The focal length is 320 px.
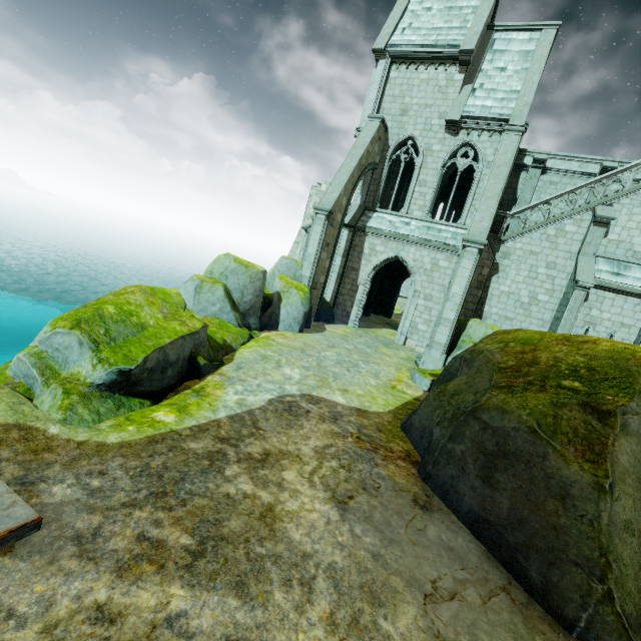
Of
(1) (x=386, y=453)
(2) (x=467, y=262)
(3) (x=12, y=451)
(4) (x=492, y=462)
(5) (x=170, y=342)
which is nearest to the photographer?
(3) (x=12, y=451)

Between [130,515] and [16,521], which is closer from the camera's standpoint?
[16,521]

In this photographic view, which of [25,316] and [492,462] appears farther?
[25,316]

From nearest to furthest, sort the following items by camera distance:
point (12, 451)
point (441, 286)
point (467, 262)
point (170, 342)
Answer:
point (12, 451) < point (170, 342) < point (467, 262) < point (441, 286)

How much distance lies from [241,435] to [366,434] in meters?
2.74

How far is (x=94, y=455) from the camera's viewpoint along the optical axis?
14.2 feet

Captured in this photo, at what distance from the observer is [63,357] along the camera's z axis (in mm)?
5711

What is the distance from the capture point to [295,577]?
11.4 ft

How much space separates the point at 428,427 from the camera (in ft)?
22.5

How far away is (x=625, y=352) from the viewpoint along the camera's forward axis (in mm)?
6316

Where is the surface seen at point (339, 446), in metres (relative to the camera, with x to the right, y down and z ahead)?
(0.36, 2.44, 6.22)

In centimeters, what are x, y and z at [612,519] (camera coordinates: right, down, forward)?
(379, 258, 416)

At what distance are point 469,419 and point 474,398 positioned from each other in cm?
57

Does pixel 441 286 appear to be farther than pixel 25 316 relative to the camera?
No

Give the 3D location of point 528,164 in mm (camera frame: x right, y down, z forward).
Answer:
(12128, -9089, 18703)

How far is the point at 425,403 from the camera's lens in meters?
7.39

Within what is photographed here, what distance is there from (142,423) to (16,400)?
1.76 meters

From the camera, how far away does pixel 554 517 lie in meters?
4.37

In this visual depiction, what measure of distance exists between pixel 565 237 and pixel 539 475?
16266mm

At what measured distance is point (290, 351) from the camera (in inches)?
449

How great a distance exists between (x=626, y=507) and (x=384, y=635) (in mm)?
3735

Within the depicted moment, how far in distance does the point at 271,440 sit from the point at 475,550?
3.50 m

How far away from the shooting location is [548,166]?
18328 mm
